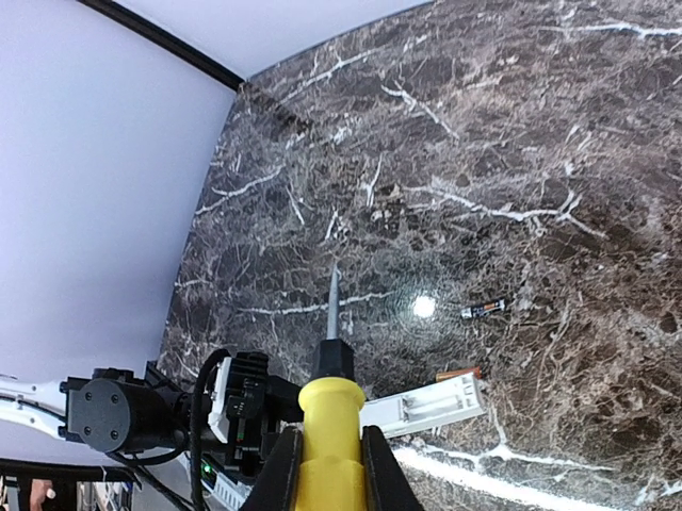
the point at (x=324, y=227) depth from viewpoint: 48.2 centimetres.
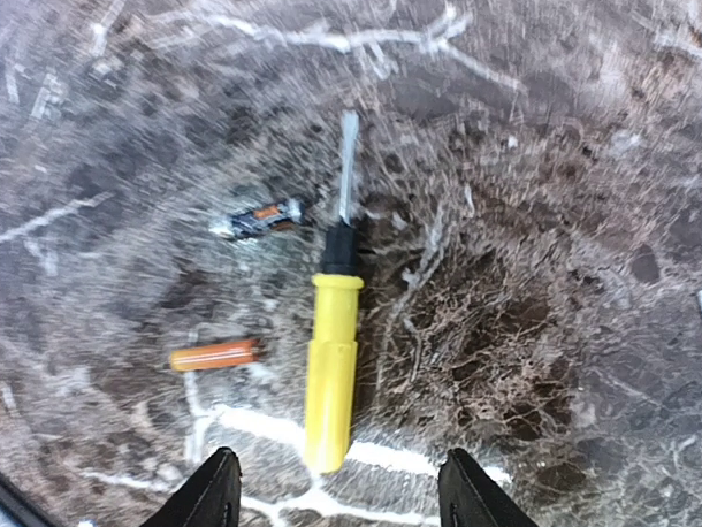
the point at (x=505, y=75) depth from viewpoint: 15.4 centimetres.
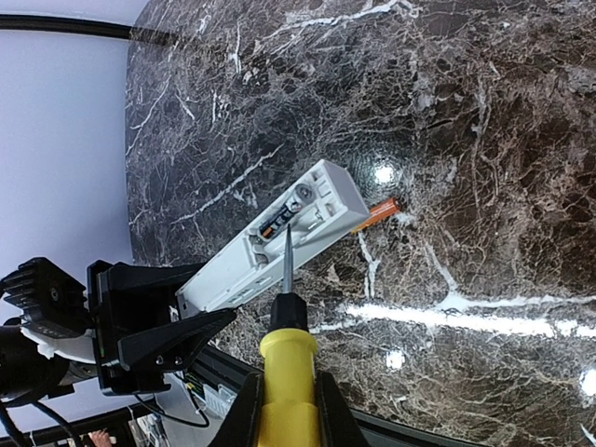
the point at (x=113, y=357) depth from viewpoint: 17.7 centimetres.
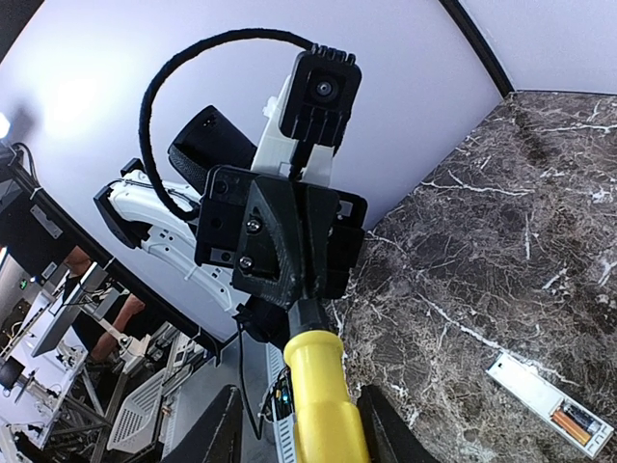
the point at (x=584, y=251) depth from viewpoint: 29.3 centimetres.
